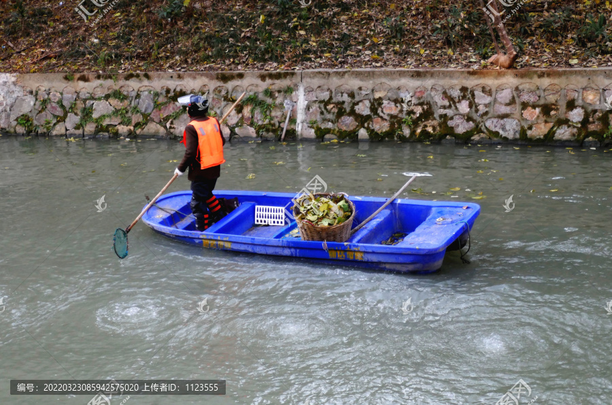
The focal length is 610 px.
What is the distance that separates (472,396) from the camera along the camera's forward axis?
13.4ft

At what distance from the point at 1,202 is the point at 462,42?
8.96m

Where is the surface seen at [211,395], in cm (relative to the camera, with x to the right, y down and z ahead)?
(-67, 137, 430)

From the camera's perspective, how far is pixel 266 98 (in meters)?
12.7

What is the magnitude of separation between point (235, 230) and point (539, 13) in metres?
8.46

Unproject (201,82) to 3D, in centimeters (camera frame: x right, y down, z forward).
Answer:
(-225, -259, 1308)

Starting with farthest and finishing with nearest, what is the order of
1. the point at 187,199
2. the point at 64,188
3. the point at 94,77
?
the point at 94,77 → the point at 64,188 → the point at 187,199

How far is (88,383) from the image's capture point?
4469mm

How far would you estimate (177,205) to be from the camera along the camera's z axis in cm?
784

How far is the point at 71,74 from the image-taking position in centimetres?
1398

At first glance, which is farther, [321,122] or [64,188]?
[321,122]

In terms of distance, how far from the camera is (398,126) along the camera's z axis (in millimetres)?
11914

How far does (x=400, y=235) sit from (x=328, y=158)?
4.20 meters

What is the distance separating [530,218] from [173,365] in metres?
4.65

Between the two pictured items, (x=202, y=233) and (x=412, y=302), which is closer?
(x=412, y=302)

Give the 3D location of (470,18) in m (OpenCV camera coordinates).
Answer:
(3.36, -3.76, 12.39)

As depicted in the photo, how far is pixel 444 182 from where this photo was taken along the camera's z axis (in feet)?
29.5

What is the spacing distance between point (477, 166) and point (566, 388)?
5.99 metres

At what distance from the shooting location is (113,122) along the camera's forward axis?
13.9 metres

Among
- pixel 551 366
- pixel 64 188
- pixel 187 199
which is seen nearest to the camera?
pixel 551 366

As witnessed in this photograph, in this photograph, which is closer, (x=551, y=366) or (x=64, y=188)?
(x=551, y=366)

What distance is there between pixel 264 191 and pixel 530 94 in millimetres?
5606

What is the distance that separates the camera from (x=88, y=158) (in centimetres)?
1171
